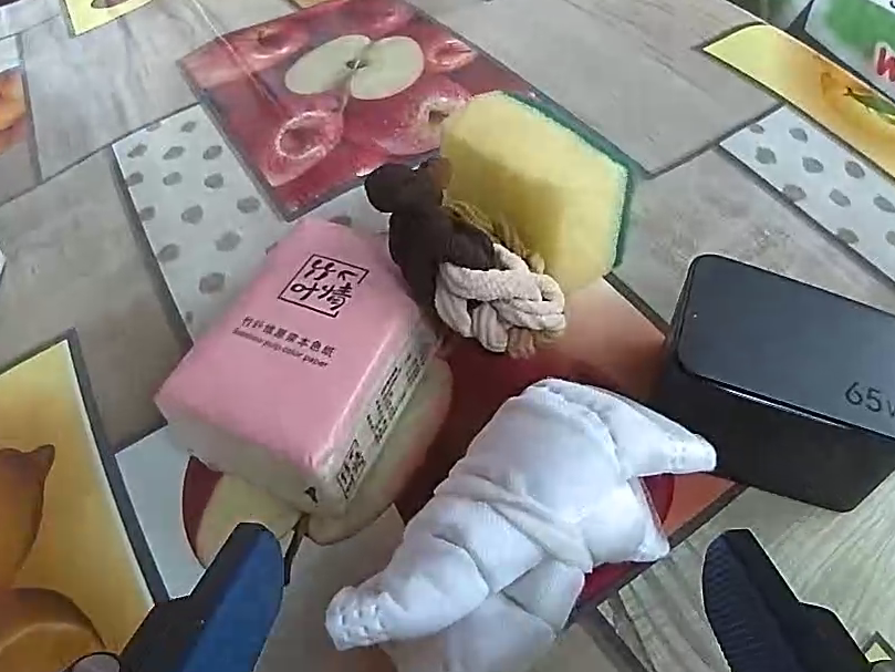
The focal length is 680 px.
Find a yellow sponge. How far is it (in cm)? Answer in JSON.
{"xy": [538, 189], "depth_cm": 17.6}
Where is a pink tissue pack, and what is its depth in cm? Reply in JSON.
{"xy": [305, 378], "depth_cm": 15.2}
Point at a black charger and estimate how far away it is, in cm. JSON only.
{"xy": [792, 378], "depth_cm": 14.3}
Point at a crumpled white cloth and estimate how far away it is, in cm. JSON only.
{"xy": [521, 521], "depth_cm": 9.8}
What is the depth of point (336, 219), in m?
0.225
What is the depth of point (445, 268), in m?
0.159
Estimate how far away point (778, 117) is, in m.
0.259
